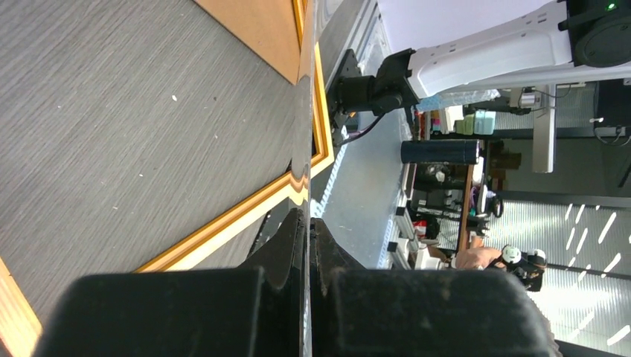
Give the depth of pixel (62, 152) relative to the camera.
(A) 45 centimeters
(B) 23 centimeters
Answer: (B) 23 centimeters
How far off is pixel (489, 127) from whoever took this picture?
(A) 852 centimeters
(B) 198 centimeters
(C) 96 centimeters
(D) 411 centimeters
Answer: (D) 411 centimeters
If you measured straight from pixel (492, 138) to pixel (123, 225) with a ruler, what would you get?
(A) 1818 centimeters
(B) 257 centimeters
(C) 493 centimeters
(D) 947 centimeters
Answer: (C) 493 centimeters
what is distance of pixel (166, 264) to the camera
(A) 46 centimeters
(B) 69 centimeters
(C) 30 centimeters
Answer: (C) 30 centimeters
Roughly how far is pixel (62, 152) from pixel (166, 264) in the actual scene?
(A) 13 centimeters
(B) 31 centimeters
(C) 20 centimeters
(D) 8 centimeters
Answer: (A) 13 centimeters
